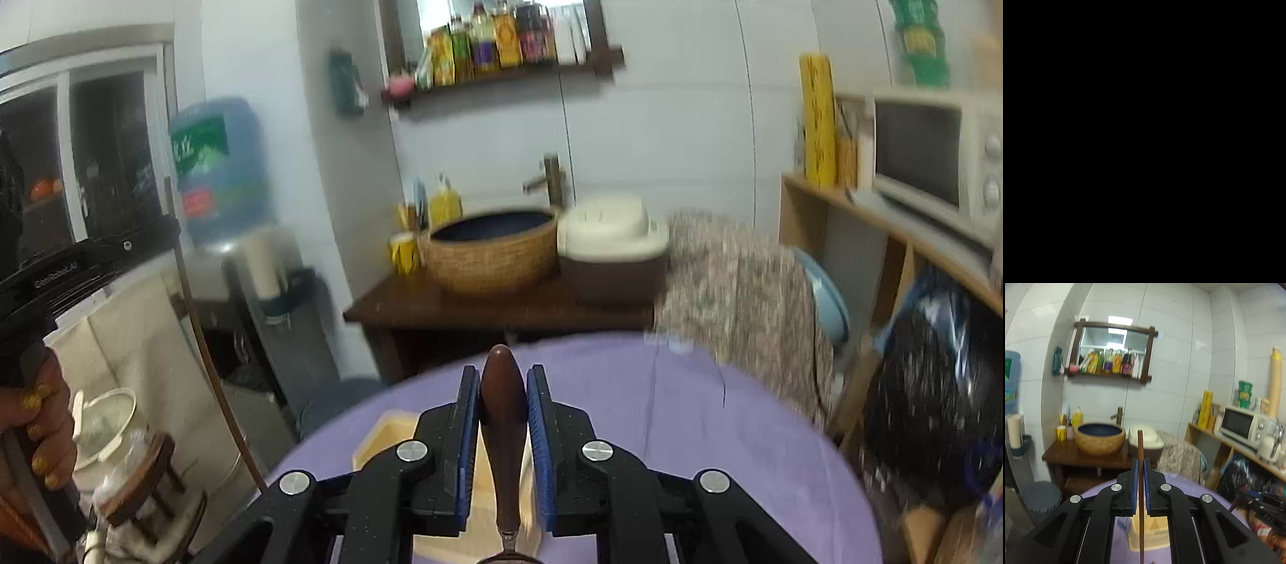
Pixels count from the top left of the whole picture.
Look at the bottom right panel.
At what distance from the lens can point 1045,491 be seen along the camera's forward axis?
637 millimetres

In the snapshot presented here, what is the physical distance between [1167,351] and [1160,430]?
2.603ft

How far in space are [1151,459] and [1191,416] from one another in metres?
0.79

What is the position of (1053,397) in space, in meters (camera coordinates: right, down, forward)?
(-0.696, -0.210, 0.824)

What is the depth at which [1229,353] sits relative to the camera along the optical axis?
1.01 m

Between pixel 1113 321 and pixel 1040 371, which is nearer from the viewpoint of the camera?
pixel 1040 371

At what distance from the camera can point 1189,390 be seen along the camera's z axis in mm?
1315

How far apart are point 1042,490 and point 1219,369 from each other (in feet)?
6.28

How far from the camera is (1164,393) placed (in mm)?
1255

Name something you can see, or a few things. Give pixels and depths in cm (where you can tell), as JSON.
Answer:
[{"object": "holder", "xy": [1153, 531], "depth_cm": 23.2}, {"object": "upright chopstick", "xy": [1140, 499]}]

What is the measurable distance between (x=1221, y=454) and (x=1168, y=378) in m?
0.90

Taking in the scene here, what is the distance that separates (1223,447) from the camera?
1.08 metres

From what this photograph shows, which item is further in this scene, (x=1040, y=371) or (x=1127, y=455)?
(x=1127, y=455)

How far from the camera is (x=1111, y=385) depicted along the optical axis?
43.69 inches

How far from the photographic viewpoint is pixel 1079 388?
1.04m

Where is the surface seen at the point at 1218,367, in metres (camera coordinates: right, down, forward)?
(0.790, -0.611, 1.187)

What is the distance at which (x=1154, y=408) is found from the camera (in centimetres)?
126.9

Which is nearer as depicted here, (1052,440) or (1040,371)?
(1040,371)
